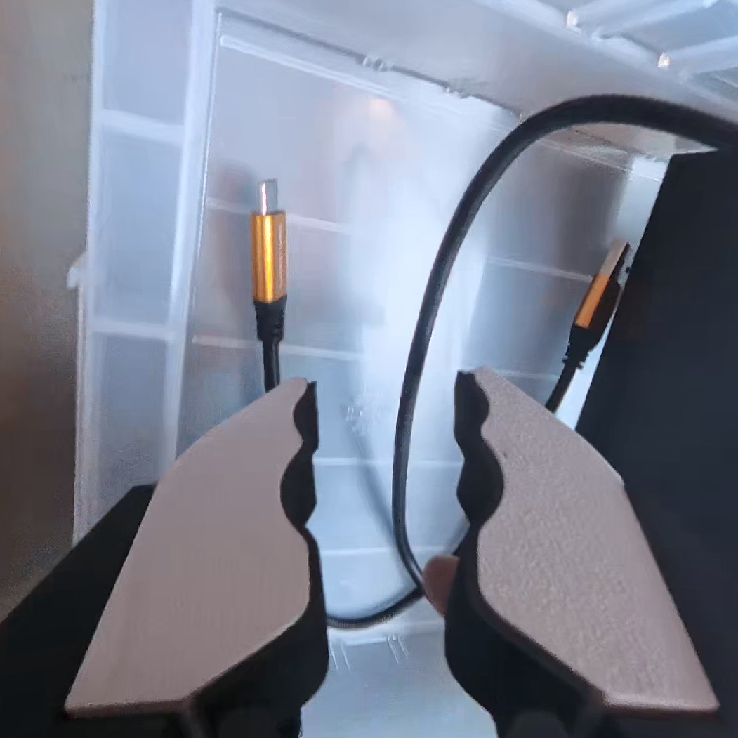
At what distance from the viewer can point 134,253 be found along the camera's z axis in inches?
3.83

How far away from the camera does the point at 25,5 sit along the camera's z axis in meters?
0.126

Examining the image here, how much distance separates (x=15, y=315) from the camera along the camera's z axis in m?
0.141

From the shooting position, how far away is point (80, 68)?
0.132 metres

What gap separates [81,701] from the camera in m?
0.060

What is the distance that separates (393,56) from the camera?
0.459 feet

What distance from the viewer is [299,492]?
3.88 inches

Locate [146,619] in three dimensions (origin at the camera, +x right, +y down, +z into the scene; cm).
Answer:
(-2.8, 3.2, 7.0)

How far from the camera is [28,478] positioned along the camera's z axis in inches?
5.99

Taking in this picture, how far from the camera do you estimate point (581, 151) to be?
0.568 ft

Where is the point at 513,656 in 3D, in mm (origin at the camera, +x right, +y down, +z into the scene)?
(17, 35, 64)

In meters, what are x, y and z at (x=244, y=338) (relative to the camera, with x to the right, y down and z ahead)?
(-0.033, -0.006, 0.157)

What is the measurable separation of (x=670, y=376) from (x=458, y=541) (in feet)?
0.306
